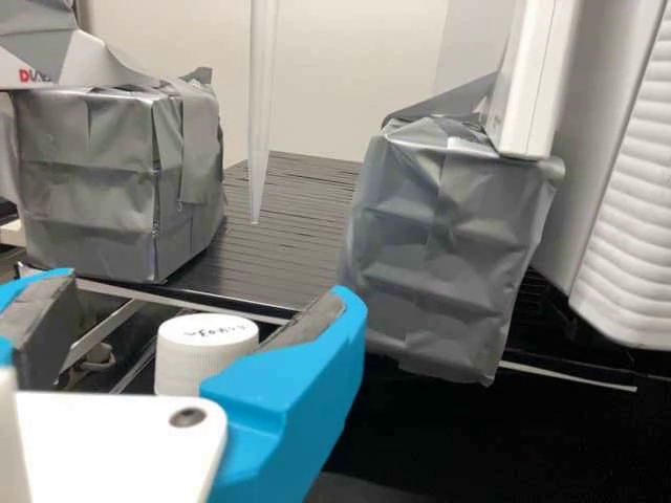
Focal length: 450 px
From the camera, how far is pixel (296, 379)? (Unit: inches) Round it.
3
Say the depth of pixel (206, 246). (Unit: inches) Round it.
14
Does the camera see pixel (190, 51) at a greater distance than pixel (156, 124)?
yes
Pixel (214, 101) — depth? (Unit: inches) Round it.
13
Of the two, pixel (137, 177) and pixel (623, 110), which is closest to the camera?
pixel (623, 110)
